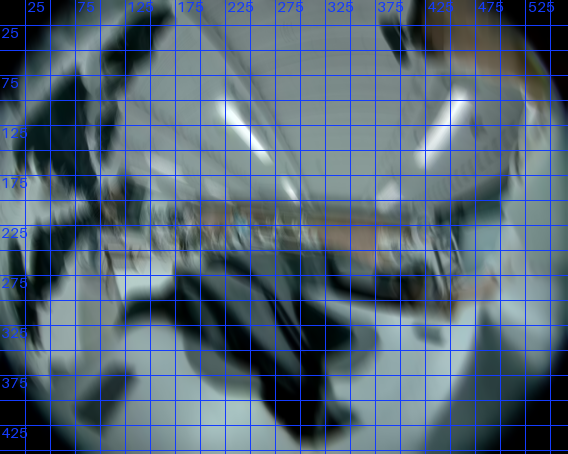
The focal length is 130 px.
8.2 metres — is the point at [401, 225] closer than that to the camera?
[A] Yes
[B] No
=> A
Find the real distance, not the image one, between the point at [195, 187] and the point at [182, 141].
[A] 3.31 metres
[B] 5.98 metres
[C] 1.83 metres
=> A
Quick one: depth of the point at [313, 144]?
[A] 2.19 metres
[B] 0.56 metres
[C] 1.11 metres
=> A
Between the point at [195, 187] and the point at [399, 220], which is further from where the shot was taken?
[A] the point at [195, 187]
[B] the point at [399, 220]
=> A
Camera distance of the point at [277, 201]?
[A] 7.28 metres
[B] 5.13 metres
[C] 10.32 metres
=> B
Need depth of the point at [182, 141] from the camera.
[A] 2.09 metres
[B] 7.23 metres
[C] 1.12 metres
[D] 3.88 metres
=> A
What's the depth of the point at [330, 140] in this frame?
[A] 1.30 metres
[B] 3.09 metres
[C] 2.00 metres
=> C
